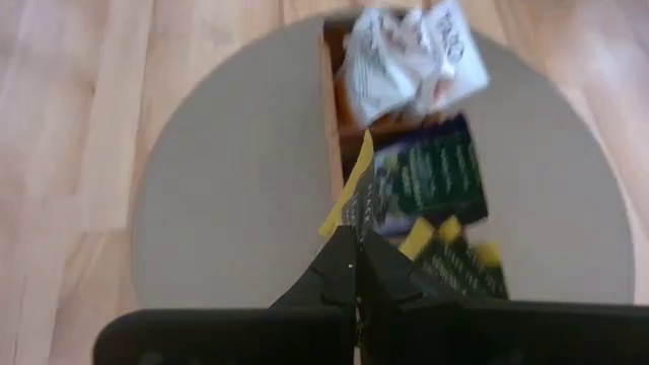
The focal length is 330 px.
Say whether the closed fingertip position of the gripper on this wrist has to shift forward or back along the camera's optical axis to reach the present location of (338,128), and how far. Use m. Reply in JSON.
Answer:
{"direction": "forward", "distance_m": 0.116}

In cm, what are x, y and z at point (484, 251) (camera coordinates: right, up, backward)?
(8.2, -3.4, -16.6)

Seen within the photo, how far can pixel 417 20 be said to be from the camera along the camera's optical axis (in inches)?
8.48

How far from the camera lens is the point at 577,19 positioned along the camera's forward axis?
1.010 ft

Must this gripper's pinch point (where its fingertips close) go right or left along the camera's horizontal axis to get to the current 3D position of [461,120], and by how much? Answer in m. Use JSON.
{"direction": "right", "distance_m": 0.072}

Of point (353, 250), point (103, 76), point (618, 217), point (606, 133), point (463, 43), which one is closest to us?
point (353, 250)

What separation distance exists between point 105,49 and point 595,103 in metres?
0.46

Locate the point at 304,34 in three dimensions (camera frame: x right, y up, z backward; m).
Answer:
(-0.016, 0.145, -0.316)

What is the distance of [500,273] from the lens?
0.517ft

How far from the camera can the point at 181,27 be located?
13.04 inches

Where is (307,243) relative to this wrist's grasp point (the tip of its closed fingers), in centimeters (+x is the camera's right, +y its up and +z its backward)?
(-2.1, -2.6, -14.2)

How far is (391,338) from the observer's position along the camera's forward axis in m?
0.07

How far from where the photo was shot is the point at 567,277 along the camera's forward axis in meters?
0.23

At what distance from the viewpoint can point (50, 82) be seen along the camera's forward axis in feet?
1.04

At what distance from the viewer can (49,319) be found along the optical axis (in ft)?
0.80

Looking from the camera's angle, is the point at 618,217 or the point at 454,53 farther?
the point at 618,217

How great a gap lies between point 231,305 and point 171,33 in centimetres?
27.1

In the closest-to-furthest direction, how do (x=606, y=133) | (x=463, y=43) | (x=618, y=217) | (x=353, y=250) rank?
(x=353, y=250) < (x=463, y=43) < (x=618, y=217) < (x=606, y=133)

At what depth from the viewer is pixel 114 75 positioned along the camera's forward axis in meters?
0.32

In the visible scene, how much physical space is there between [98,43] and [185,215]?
8.49 inches

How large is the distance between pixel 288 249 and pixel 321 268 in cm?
18.1

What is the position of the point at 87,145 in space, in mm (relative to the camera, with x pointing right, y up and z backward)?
(-209, 36, -292)

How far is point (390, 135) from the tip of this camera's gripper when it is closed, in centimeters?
13.3

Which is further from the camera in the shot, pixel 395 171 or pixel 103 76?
pixel 103 76

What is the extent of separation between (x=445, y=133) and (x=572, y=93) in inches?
6.82

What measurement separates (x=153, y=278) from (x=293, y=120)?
0.17 meters
